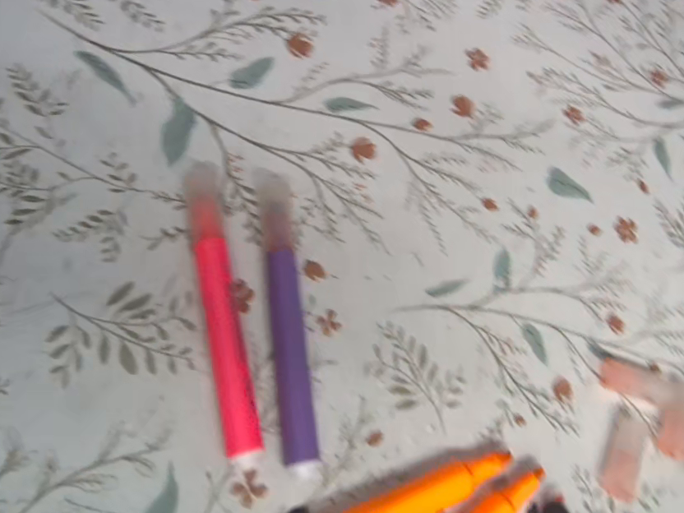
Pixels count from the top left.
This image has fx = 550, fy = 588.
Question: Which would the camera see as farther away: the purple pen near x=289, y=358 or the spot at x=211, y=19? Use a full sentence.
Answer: Of the purple pen near x=289, y=358 and the spot at x=211, y=19, the one farther from the camera is the spot at x=211, y=19.

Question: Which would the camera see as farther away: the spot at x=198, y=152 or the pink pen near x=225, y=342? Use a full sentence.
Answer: Of the spot at x=198, y=152 and the pink pen near x=225, y=342, the one farther from the camera is the spot at x=198, y=152.

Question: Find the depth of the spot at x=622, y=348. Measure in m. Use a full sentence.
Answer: The distance from the camera to the spot at x=622, y=348 is 0.300 meters.

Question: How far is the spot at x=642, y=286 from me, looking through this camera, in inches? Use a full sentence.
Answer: The distance between the lens and the spot at x=642, y=286 is 12.4 inches.

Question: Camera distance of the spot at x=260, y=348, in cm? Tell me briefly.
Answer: The spot at x=260, y=348 is at a depth of 27.3 centimeters.

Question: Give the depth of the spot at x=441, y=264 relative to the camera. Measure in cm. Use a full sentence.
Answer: From where the picture was taken, the spot at x=441, y=264 is about 30.1 centimeters away.

